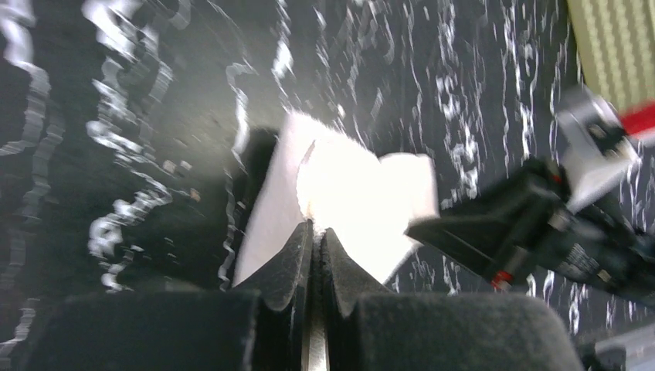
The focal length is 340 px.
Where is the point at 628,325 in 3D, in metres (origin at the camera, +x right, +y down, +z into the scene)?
(0.514, 0.229, 0.554)

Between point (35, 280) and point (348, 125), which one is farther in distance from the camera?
point (348, 125)

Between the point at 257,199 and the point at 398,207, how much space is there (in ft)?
0.43

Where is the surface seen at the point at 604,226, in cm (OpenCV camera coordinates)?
(20.4, 2.7, 23.8)

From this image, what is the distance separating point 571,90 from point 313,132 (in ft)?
1.29

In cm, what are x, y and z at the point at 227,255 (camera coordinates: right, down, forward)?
(-7.7, 5.4, 27.3)

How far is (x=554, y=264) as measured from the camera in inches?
9.79

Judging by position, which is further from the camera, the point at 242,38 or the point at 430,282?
the point at 430,282

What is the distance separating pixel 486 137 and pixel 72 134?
0.40 meters

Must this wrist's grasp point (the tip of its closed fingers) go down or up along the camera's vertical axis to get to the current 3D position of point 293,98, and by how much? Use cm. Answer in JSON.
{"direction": "up", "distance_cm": 9.7}

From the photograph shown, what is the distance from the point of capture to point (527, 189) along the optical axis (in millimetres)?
240

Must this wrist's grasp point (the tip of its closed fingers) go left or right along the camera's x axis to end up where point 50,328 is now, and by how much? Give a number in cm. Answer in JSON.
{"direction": "left", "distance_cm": 2.4}

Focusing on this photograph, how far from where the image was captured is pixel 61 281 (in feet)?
0.75

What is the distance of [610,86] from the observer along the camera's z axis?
437 millimetres

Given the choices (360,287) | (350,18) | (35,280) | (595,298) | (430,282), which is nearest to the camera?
(360,287)

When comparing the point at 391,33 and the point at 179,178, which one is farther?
the point at 391,33

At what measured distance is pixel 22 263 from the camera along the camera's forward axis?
0.22 metres

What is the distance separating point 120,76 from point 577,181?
325 mm

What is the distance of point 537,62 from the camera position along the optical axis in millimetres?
418

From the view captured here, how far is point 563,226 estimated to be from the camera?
23.2 cm

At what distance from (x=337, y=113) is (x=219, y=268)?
17.0 centimetres

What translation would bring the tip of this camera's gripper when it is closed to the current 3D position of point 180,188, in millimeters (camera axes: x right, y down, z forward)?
(-106, -19, 106)

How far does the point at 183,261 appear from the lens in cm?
25.9

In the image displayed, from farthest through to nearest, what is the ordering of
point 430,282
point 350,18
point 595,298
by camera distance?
point 595,298 → point 430,282 → point 350,18

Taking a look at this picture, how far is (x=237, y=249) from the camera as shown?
276mm

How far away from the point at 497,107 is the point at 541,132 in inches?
3.49

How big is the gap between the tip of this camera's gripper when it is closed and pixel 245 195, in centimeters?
14.1
